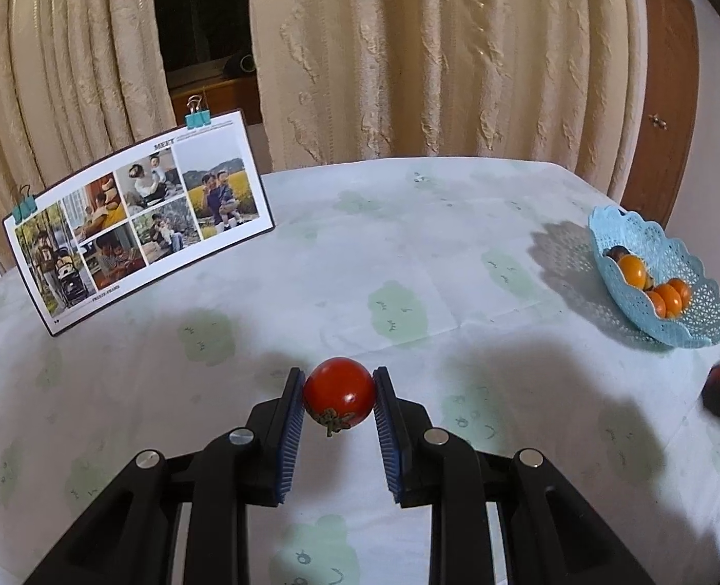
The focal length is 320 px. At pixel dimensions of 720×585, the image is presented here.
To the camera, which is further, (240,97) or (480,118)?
(480,118)

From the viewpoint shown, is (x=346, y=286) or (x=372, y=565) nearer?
(x=372, y=565)

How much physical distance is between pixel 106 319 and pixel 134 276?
0.180 feet

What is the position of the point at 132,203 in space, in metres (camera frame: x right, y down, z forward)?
(-0.225, -0.091, 0.246)

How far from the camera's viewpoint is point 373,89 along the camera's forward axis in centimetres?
49.8

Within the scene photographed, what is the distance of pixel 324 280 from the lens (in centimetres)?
27.8

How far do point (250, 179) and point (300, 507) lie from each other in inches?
12.15

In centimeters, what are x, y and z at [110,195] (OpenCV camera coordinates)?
(-24.5, -9.8, 22.9)

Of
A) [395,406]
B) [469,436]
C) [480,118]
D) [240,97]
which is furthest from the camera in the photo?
[480,118]

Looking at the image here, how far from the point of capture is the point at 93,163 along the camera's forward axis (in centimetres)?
20.7

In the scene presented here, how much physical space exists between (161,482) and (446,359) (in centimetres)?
19.3

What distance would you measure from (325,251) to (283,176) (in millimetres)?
162

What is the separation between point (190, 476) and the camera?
0.064 metres

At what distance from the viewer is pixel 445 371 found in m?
0.207

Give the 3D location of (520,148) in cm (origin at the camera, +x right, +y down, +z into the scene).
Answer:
(46.8, -41.4, 75.9)

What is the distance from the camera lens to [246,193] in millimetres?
315

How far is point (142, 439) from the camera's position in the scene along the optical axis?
159 mm

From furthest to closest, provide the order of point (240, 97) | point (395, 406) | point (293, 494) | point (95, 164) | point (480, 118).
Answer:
1. point (480, 118)
2. point (240, 97)
3. point (95, 164)
4. point (293, 494)
5. point (395, 406)

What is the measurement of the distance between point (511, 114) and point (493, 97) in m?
0.192

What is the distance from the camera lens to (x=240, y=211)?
318 millimetres

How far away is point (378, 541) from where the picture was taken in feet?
0.411

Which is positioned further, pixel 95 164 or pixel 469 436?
pixel 95 164

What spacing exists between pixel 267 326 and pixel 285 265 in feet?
0.251
